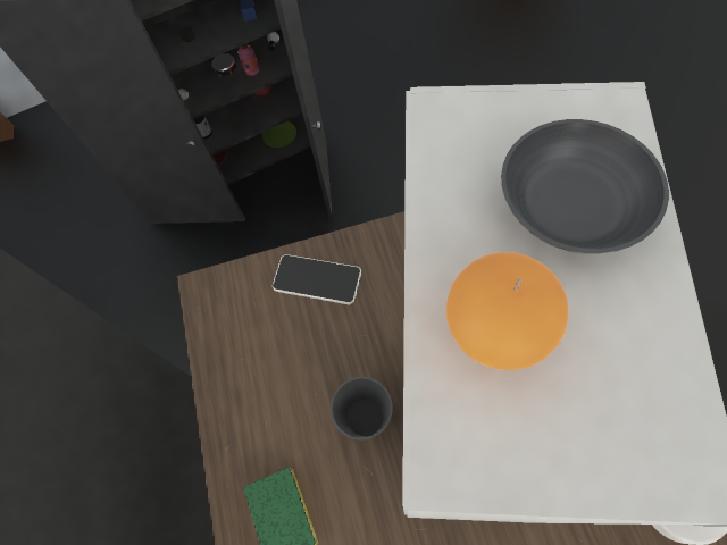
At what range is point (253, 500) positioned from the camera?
772 millimetres

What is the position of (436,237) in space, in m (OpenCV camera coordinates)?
(0.050, -0.024, 0.361)

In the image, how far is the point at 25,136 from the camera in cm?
242.9

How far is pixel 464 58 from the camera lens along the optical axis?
2439mm

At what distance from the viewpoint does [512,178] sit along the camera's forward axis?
1.170 feet

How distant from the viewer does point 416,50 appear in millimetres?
2483

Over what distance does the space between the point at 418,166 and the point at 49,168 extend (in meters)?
2.453

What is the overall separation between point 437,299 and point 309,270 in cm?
62.7

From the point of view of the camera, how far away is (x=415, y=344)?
330 mm

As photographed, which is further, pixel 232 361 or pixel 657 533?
pixel 232 361

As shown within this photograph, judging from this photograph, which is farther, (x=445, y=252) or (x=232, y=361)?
(x=232, y=361)

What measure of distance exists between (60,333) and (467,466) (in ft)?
2.691

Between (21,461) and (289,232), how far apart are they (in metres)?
1.473

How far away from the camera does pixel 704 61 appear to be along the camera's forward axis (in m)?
2.326

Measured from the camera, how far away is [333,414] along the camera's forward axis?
30.07 inches

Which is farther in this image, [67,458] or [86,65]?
[86,65]

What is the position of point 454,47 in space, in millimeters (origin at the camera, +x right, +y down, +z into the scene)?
(431, -1063, 2474)

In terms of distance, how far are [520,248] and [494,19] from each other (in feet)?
8.347

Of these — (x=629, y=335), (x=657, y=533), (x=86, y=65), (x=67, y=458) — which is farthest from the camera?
(x=86, y=65)

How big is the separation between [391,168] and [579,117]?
183.4 cm

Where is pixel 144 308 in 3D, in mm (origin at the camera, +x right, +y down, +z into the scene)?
(-836, 137, 2007)

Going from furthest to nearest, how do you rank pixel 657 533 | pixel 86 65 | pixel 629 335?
pixel 86 65, pixel 657 533, pixel 629 335

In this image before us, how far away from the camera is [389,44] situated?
2.512 meters
